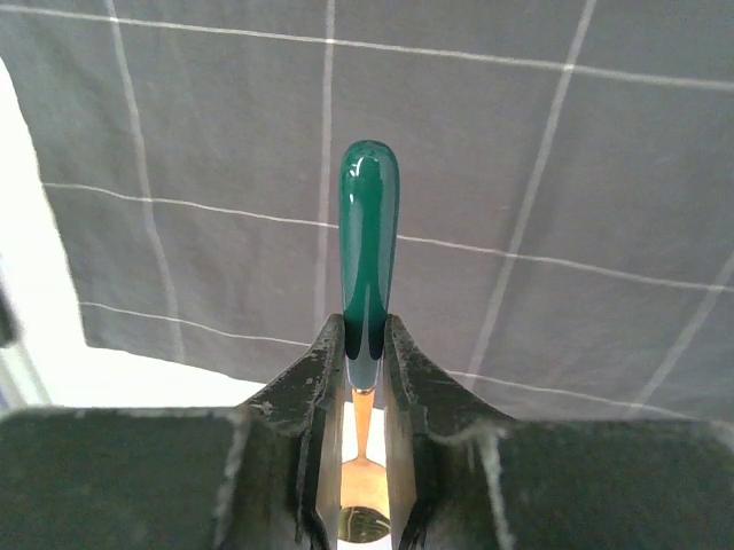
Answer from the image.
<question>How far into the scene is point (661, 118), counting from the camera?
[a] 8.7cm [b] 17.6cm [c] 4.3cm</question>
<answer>[b]</answer>
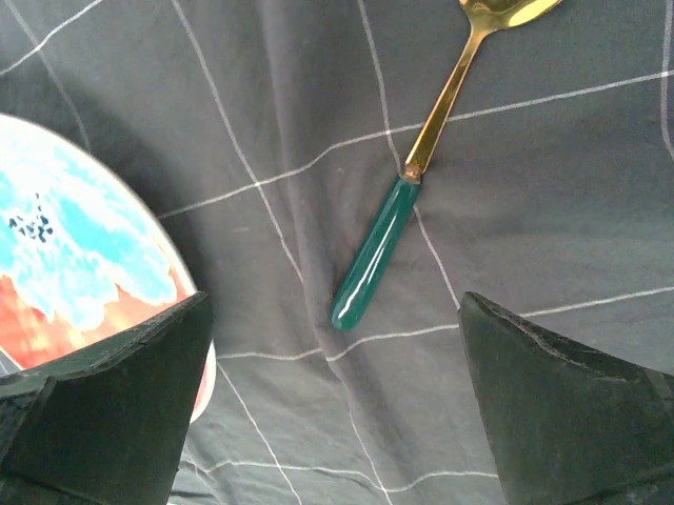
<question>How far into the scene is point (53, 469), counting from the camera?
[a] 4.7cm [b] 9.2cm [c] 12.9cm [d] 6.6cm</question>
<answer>[d]</answer>
